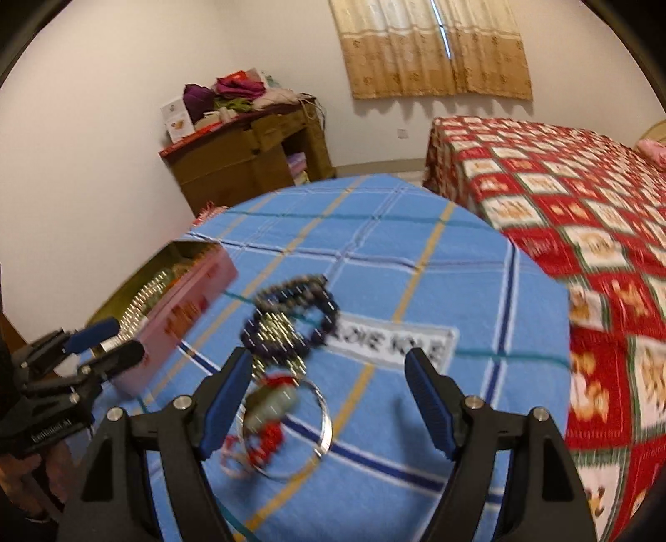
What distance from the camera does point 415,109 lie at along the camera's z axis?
159.2 centimetres

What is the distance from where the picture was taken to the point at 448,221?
0.243 metres

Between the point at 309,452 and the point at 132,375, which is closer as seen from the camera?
the point at 309,452

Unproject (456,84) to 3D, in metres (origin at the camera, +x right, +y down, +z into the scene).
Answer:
(0.973, -1.482, 1.260)

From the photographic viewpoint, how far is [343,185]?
1.287 ft

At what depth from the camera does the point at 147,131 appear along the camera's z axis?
0.976 m

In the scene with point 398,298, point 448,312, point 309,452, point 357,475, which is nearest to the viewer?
point 357,475

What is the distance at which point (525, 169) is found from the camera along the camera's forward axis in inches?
12.95

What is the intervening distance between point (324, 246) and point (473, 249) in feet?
0.511

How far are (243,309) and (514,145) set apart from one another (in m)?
0.730

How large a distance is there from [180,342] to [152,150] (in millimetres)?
1411

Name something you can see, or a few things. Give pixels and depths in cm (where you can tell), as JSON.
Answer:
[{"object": "box", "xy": [183, 317], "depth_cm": 23.2}, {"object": "bangle", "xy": [291, 421]}]

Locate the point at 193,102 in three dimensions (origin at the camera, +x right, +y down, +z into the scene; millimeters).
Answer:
(-725, -999, 1000)

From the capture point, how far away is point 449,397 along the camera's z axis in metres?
0.075

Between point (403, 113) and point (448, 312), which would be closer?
point (448, 312)

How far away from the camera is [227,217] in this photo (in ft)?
1.426

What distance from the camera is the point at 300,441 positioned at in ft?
0.438

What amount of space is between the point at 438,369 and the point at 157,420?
0.144m
